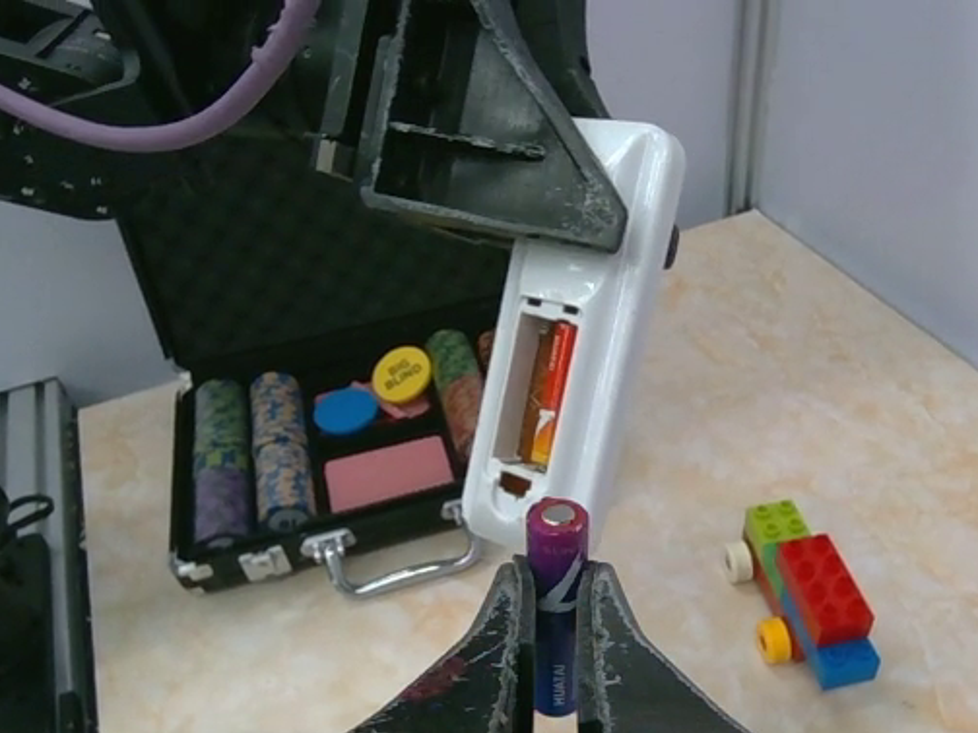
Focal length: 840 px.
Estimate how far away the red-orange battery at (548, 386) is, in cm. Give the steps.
True size: about 4.4 cm
Edges: (531, 466), (563, 322)
Size in the image = sqrt((563 - 531)^2 + (466 - 322)^2) = 148 px
Depth = focal length * true size / size in the image = 840 * 4.4 / 148 = 25.0 cm
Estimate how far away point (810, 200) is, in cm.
86.3
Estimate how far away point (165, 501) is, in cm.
63.7
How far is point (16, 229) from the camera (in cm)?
66.9
